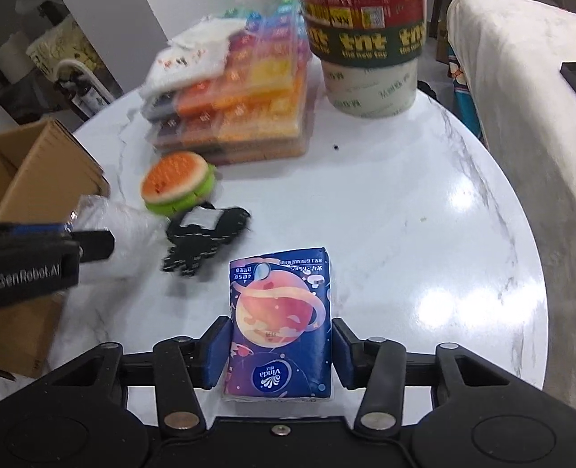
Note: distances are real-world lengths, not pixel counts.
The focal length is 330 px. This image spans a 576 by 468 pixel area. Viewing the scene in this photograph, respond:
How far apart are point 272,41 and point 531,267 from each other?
26.7 centimetres

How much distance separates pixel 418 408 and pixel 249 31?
0.325 metres

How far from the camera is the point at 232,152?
25.8 cm

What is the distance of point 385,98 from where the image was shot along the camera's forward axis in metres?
0.248

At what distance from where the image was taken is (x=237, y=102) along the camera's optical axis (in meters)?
0.237

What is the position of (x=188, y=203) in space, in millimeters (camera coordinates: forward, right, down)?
(236, -72, -23)

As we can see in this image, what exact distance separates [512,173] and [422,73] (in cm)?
83.5

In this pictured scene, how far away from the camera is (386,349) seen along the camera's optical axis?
0.297 ft

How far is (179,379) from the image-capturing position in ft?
0.230

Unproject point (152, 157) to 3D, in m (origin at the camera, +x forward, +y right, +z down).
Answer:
(0.305, -0.133, -0.076)

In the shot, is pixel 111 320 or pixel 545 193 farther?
pixel 545 193

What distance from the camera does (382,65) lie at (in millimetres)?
218

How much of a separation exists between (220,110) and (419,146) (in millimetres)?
157

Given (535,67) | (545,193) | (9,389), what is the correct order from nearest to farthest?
(9,389)
(545,193)
(535,67)

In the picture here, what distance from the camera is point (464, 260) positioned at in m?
0.193

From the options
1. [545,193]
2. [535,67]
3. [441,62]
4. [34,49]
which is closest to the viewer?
[545,193]

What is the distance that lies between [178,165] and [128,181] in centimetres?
9.2

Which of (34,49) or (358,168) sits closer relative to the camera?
(358,168)

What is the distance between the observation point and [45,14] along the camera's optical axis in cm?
126.2

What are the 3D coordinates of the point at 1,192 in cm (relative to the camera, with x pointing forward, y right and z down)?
(27.8, -32.9, -5.2)

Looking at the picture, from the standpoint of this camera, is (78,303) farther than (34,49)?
No

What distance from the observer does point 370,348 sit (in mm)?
99

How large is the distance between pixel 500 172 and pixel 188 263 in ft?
0.785
